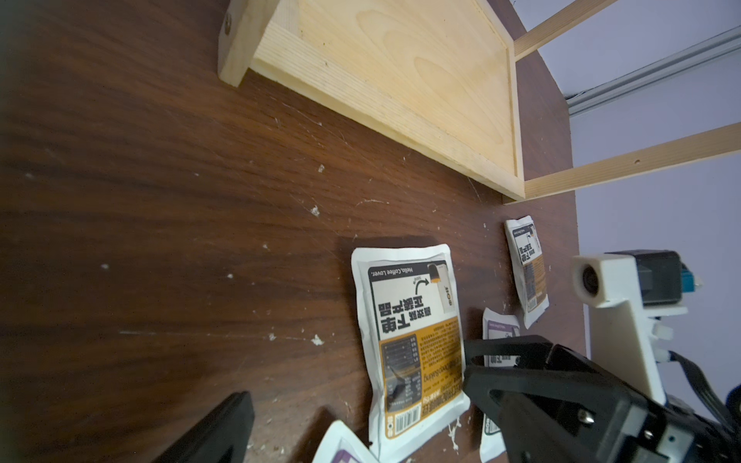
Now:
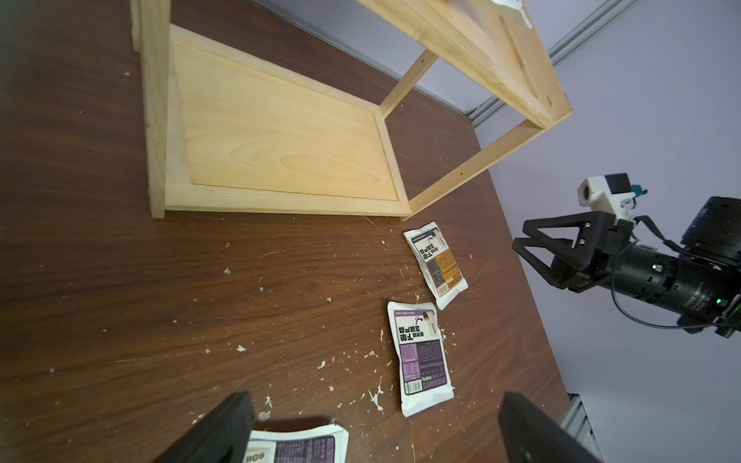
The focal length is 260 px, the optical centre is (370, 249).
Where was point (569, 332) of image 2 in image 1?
hidden
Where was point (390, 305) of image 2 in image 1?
[486, 312]
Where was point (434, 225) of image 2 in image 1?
[531, 220]
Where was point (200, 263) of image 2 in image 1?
[281, 186]
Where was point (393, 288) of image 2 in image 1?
[486, 289]
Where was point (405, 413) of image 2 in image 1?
[480, 456]
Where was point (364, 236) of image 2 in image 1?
[469, 212]
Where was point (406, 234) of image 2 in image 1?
[509, 223]
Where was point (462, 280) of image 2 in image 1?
[546, 296]
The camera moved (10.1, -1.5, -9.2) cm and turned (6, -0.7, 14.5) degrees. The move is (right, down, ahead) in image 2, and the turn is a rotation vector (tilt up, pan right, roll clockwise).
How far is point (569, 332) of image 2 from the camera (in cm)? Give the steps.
Same point in image 1: hidden, so can't triangulate
Depth ≈ 59.6 cm
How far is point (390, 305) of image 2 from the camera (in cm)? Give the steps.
Same point in image 1: (486, 312)
Lens distortion: small
With the camera's turn undone = (486, 312) rotated by (-6, 0.7, -14.5) degrees = (509, 309)
Disparity in x = 509 - 390 = 119 px
Pixels from centre = 509 - 370 = 139 px
Depth = (focal length · move right - pixels from centre · move ahead) / disparity = (260 · 10.1 - 139 · (-9.2)) / 119 = (2626 - (-1278.8)) / 119 = 3904.8 / 119 = 32.8 cm
